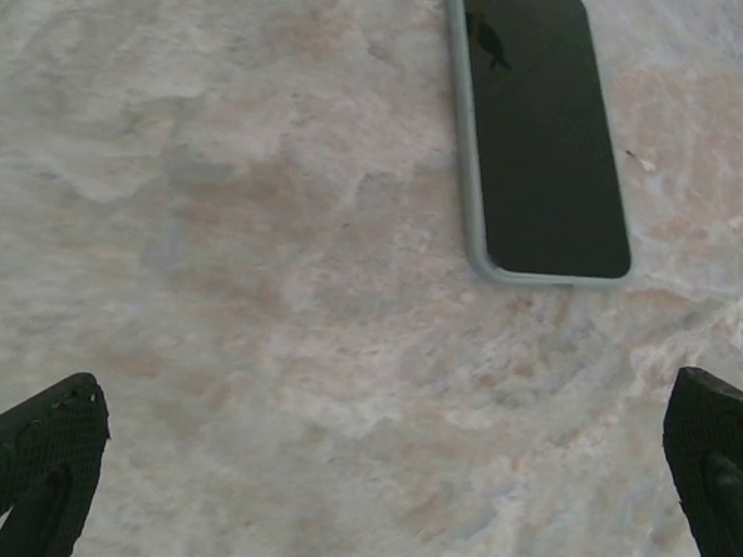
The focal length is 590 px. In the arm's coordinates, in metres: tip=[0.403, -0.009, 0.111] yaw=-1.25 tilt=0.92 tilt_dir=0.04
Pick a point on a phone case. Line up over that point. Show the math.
Phone case: at (480, 259)
Spot straight below the gripper: (276, 423)
Gap right in the image: about 0.073 m
Gap up in the image: about 0.058 m
Image right, in the arm's axes = (cos(yaw), sin(yaw)) = (cos(-1.25), sin(-1.25)) = (0.315, -0.949)
Image up, in the arm's axes = (-sin(yaw), cos(yaw)) = (0.949, 0.315)
Move = gap right * image right + gap up * image up = 0.073 * (0.315, -0.949) + 0.058 * (0.949, 0.315) = (0.078, -0.051) m
Goal = tip + move = (0.403, -0.009) + (0.078, -0.051) = (0.481, -0.060) m
Length of the move = sqrt(0.078^2 + (-0.051)^2) = 0.093 m
Already lined up (within 0.02 m)? 0.093 >= 0.02, so no
